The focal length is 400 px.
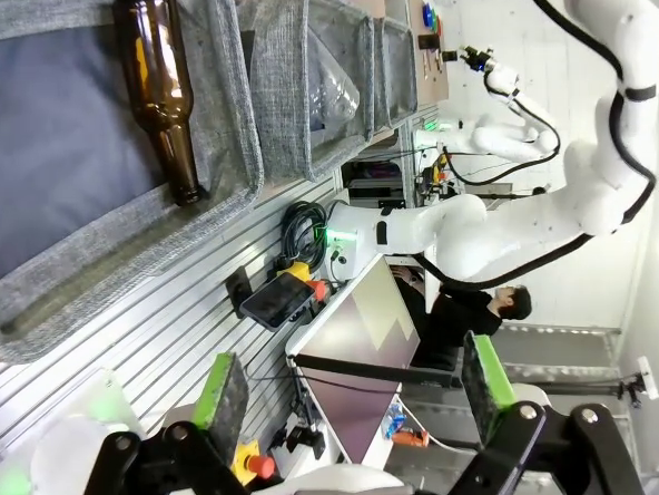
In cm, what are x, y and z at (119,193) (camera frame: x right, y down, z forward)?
(-17.4, -4.4, 30.1)

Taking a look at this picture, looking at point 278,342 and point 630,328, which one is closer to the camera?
point 278,342

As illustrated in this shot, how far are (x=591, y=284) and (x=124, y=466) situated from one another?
414.6 cm

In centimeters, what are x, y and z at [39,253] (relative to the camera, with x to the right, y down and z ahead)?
(-20.8, 0.4, 23.6)

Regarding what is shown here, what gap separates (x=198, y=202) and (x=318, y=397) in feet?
2.02

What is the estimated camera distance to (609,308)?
130.78 inches

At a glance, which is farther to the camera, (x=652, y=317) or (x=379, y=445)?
(x=652, y=317)

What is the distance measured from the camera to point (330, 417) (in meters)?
0.85

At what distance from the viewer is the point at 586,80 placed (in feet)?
8.56

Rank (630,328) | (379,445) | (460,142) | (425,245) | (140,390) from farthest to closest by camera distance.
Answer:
1. (630,328)
2. (460,142)
3. (379,445)
4. (425,245)
5. (140,390)

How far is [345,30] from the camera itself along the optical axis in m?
0.60

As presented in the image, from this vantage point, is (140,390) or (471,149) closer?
(140,390)

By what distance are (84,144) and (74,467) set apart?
1.204 feet

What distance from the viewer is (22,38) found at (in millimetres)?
196

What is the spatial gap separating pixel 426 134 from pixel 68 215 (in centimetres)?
195.0

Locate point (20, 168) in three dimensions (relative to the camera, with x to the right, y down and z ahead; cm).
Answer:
(-21.3, -5.4, 21.6)

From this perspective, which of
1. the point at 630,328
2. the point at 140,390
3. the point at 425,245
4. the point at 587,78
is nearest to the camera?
the point at 140,390

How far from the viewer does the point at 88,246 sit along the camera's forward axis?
27.2 centimetres

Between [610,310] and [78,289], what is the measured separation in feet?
14.26

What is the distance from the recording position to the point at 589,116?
2.72 m

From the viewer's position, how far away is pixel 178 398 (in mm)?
565

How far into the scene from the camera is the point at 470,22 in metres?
2.79

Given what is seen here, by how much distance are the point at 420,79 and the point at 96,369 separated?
5.841 feet
